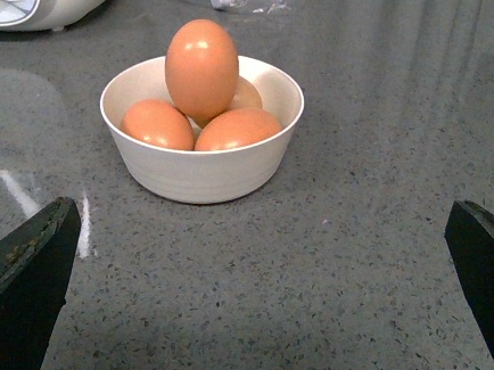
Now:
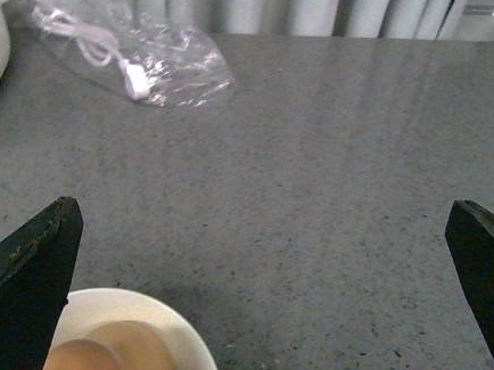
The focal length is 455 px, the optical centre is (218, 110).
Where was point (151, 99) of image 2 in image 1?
[233, 4]
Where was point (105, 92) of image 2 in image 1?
[194, 6]
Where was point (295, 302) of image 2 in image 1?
[354, 104]
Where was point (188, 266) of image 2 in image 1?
hidden
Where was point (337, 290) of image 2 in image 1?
[390, 101]
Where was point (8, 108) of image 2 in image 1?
[119, 13]
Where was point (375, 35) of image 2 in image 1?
out of view
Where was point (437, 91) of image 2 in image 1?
[485, 12]
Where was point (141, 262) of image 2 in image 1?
hidden
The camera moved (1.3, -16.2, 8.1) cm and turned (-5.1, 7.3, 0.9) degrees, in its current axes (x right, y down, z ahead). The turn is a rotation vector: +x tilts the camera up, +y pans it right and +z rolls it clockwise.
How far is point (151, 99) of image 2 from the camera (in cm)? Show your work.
Same point in image 1: (233, 4)
Lens distortion: small
With the camera's turn undone = (233, 4) rotated by (5.1, -7.3, -0.9) degrees = (172, -40)
Disparity in y = -40 − 99 = -139 px
Pixels from centre = -40 − 110 = -150 px
Depth = (focal length × move down − pixels from centre × move ahead) / disparity = (455 × (-16.2) − (-150) × 8.1) / (-139) = (-7371 − (-1215)) / (-139) = -6156 / (-139) = 44.3 cm
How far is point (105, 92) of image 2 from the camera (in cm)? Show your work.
Same point in image 1: (194, 6)
Lens distortion: small
With the camera's turn undone = (194, 6) rotated by (5.1, -7.3, -0.9) degrees = (132, -39)
Disparity in y = -39 − 92 = -131 px
Pixels from centre = -39 − 110 = -149 px
Depth = (focal length × move down − pixels from centre × move ahead) / disparity = (455 × (-16.2) − (-149) × 8.1) / (-131) = (-7371 − (-1206.9)) / (-131) = -6164.1 / (-131) = 47.1 cm
